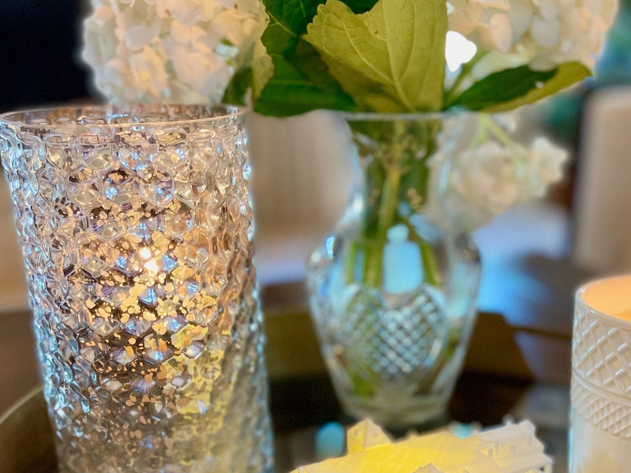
Input: Report the depth value at the white hydrangea flower at pixel (496, 179).
Output: Close to 69 centimeters.
Input: Work out how far the spot at pixel (136, 309) is from the camera's viewpoint.
Output: About 57 centimeters.
Input: Between the green leaf at pixel (519, 86) and the textured glass vase at pixel (394, 280), what's the distance?
Output: My estimate is 13 centimeters.
Input: What distance separates the green leaf at pixel (519, 86) from the camera?
Output: The camera is 63 centimeters from the green leaf at pixel (519, 86).
Input: Compared with the spot at pixel (304, 340), is the textured glass vase at pixel (394, 280) closer to the camera?
Output: yes
Input: Let me know the depth of the spot at pixel (341, 372).
Output: Close to 73 centimeters.
Input: Let me know the depth of the spot at pixel (493, 125).
Output: About 72 centimeters from the camera.
